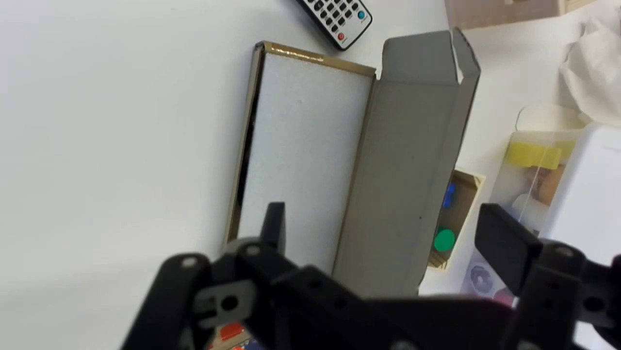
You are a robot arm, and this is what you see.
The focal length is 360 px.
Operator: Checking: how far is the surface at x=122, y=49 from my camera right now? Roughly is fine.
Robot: 33cm
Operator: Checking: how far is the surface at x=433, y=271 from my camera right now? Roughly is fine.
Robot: 53cm
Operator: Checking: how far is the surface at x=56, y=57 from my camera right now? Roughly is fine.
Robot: 31cm
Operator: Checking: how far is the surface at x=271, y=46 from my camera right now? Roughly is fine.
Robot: 34cm
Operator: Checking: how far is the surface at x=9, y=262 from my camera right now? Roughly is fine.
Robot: 34cm
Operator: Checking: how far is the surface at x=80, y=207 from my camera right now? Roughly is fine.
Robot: 35cm
